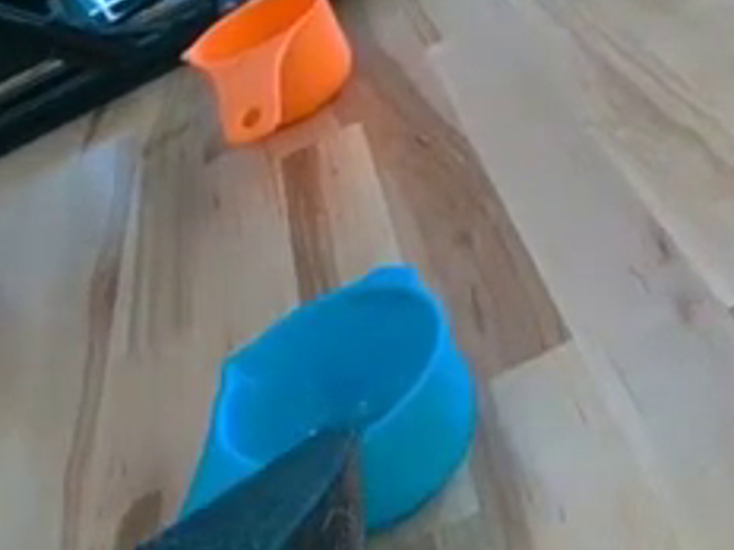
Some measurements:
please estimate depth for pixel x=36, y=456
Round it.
around 41 centimetres
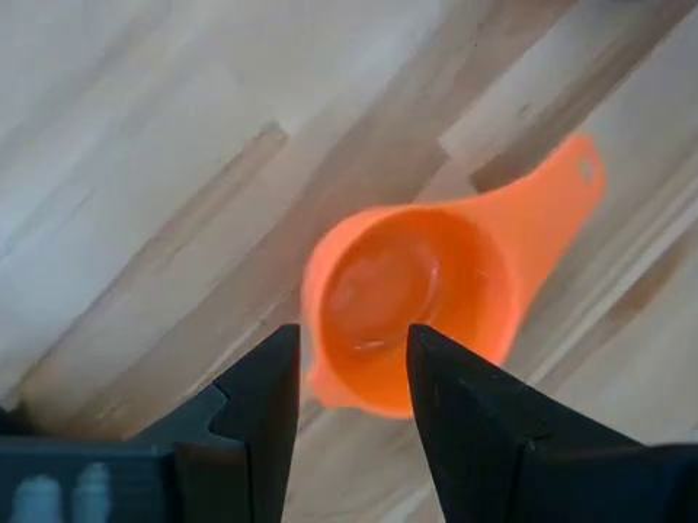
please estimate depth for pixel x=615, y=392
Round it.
around 27 centimetres
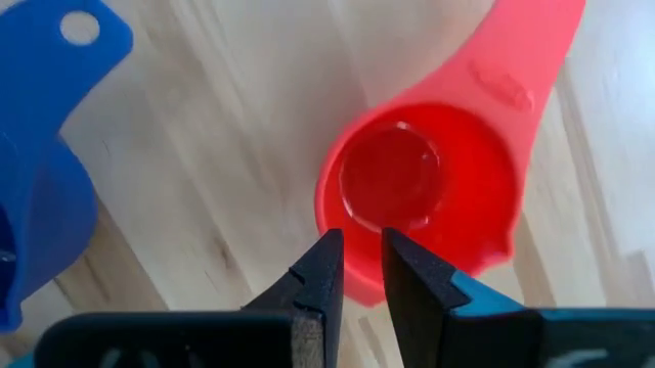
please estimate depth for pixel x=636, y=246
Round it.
around 18 centimetres
